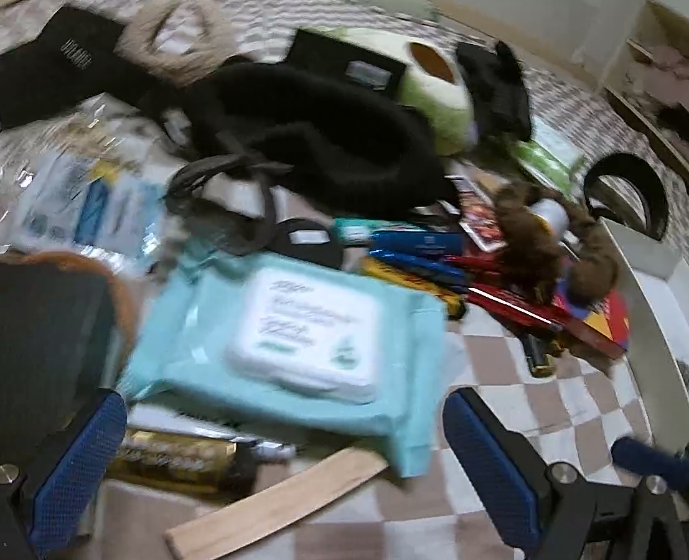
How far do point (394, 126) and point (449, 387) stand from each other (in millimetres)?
183

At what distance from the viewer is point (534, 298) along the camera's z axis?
27.6cm

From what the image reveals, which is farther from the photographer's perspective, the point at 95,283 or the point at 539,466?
the point at 95,283

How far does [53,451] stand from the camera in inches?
2.46

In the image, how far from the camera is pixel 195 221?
171 mm

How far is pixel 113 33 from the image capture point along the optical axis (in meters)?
0.290

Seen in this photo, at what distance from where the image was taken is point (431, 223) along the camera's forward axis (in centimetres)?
29.5

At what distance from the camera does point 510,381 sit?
229 millimetres

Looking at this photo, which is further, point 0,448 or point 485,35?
point 485,35

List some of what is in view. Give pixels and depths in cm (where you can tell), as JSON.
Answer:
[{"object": "wooden strip", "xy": [279, 507], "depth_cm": 12.9}, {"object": "gold-black tube", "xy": [186, 460], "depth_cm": 12.7}, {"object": "white container", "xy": [659, 292]}]

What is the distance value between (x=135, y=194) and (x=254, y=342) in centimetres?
12.4

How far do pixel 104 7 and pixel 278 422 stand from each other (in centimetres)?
71.5

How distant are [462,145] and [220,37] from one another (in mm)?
257

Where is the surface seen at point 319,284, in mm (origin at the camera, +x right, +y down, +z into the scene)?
(-12, 2, 188)

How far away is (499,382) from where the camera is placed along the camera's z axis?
0.742 ft

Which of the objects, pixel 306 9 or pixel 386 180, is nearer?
pixel 386 180

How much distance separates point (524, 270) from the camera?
284mm

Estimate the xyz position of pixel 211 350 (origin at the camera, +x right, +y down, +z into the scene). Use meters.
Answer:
(-0.055, 0.030, 0.151)
